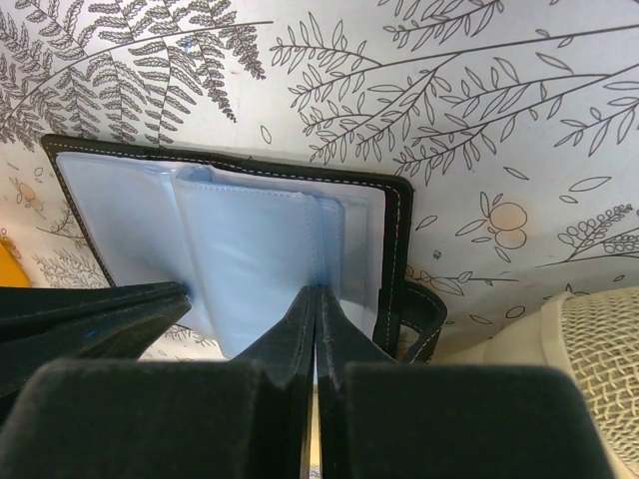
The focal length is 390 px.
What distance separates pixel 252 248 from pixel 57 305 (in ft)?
0.242

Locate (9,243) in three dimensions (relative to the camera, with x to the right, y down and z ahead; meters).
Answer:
(-0.194, 0.000, 0.241)

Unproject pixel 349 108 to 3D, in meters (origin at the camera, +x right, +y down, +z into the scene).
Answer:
(0.009, -0.040, 0.116)

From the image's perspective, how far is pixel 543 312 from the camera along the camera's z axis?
106 mm

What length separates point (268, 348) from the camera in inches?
3.39

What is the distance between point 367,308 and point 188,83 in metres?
0.103

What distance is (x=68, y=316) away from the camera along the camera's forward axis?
14.3 cm

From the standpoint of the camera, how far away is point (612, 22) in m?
0.084

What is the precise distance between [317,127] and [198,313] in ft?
0.391

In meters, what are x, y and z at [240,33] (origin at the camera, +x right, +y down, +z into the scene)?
(-0.024, -0.063, 0.116)

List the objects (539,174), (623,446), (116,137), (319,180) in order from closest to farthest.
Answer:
(623,446) < (539,174) < (319,180) < (116,137)

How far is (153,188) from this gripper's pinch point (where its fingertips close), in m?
0.077

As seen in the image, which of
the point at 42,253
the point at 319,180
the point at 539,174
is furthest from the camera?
the point at 42,253

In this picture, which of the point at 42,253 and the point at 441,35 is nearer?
the point at 441,35

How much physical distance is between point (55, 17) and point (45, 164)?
0.242 ft

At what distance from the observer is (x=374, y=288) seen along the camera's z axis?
0.144 metres

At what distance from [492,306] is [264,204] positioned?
0.088m

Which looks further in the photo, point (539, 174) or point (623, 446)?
point (539, 174)

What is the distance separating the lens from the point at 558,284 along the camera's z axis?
0.123 meters

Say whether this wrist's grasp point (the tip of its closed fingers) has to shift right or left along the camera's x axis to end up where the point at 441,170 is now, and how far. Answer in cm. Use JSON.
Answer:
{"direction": "right", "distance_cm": 3.8}

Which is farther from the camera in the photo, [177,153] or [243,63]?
[177,153]

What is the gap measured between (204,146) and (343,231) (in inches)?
2.38

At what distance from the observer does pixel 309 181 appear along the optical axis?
0.130 meters

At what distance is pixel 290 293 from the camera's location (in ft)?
0.512

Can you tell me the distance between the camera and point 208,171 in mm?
143

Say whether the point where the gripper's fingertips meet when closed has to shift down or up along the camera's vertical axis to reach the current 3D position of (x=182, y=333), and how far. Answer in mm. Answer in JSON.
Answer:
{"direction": "down", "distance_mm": 32}

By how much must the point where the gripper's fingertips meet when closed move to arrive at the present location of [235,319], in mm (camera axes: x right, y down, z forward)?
(-37, 14, 26)
